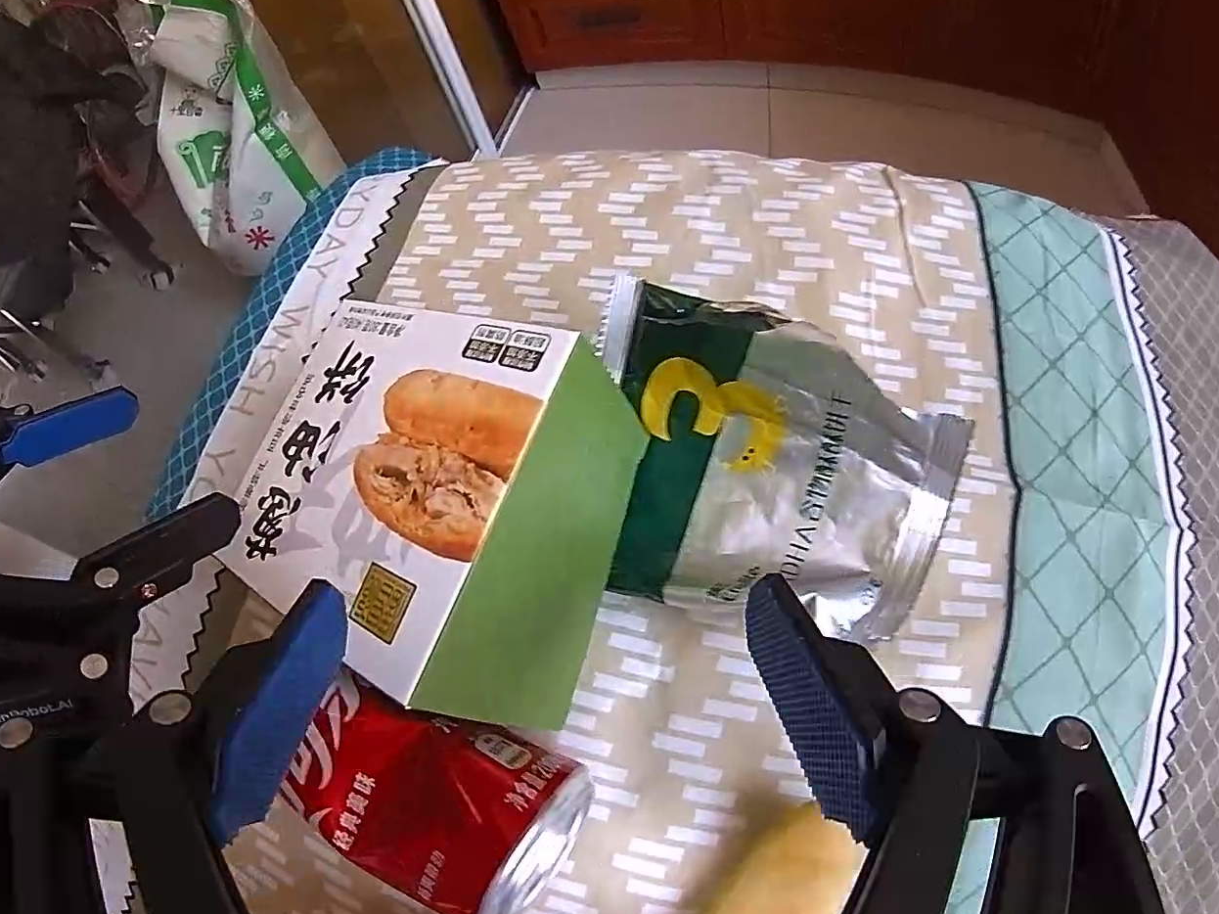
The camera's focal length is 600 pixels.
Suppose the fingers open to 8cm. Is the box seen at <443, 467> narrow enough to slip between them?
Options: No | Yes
No
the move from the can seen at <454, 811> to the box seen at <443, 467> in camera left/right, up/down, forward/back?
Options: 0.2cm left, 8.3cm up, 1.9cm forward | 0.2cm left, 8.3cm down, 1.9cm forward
0.2cm left, 8.3cm up, 1.9cm forward
